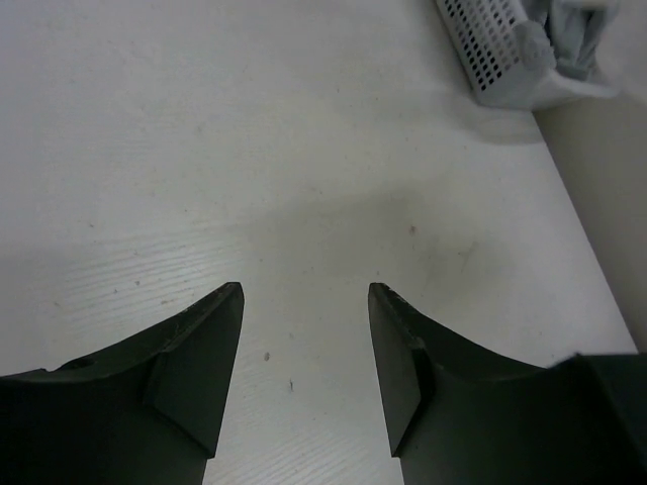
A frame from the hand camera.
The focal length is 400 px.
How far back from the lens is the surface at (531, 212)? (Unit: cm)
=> Looking through the camera, the surface at (531, 212) is about 53.3cm away.
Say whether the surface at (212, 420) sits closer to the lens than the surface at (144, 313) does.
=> yes
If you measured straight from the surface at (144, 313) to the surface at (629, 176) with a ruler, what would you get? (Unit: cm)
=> From the surface at (144, 313) to the surface at (629, 176) it is 69.1cm.
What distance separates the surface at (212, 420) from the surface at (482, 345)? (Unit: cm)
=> The real-world distance between the surface at (212, 420) and the surface at (482, 345) is approximately 35.4cm.
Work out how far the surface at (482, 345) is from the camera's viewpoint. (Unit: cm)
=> The surface at (482, 345) has a depth from the camera of 40.1cm.
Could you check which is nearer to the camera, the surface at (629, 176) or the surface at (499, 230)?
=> Out of the surface at (629, 176) and the surface at (499, 230), closest to the camera is the surface at (499, 230).
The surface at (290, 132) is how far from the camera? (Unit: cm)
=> The surface at (290, 132) lies at roughly 34.5cm from the camera.
